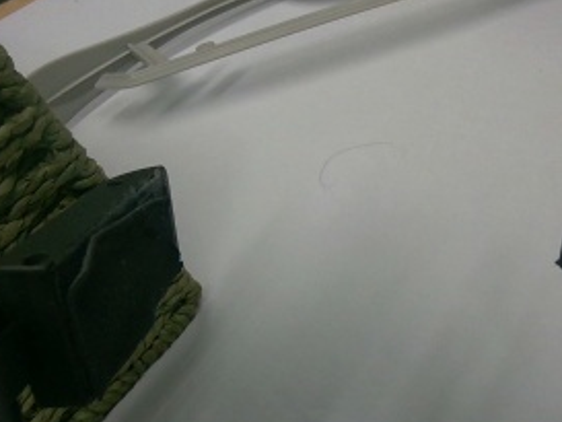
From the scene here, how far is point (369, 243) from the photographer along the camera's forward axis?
158 mm

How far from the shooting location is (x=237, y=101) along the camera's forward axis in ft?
0.762

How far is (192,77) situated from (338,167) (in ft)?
0.386

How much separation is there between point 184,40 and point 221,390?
0.736 ft

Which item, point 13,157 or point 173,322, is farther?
point 173,322

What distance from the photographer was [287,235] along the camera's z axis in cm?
17.0

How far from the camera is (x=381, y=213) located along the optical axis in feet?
0.541

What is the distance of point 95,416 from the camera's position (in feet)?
0.458

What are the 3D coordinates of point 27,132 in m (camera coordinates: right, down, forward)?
(-0.051, -0.016, 0.097)

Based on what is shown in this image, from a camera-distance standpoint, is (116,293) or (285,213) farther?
(285,213)

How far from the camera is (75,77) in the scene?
0.932ft

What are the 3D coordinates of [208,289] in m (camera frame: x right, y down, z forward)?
(-0.025, 0.028, 0.164)

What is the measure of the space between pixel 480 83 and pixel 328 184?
0.090m

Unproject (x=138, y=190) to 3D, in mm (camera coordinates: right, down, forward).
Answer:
(-26, -4, 88)

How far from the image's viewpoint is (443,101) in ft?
0.641

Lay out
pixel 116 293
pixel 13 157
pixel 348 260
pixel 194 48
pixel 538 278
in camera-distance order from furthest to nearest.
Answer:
pixel 194 48 → pixel 348 260 → pixel 538 278 → pixel 13 157 → pixel 116 293

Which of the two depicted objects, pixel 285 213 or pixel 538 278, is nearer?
pixel 538 278

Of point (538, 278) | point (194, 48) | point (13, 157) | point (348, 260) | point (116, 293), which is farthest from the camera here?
point (194, 48)

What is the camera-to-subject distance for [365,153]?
0.187 m

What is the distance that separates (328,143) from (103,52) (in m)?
0.182

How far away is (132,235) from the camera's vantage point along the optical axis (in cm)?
8.3

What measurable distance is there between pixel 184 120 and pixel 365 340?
0.149 m
